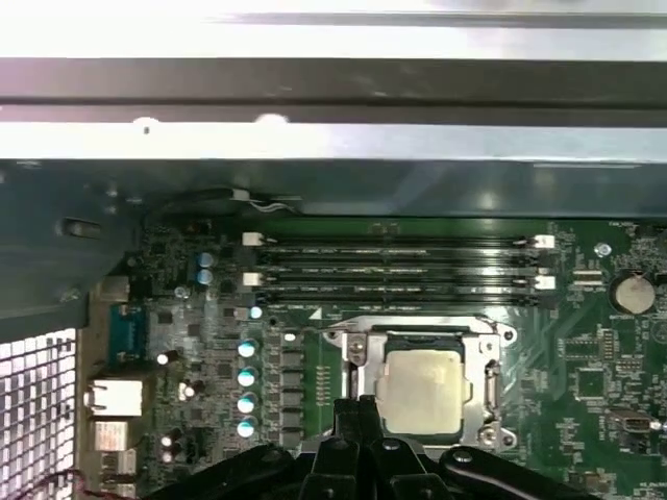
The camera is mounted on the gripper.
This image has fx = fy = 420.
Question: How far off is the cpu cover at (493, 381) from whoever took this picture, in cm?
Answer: 21 centimeters

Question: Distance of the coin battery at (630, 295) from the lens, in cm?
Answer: 22 centimeters

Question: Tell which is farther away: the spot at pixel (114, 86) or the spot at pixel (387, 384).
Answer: The spot at pixel (387, 384)

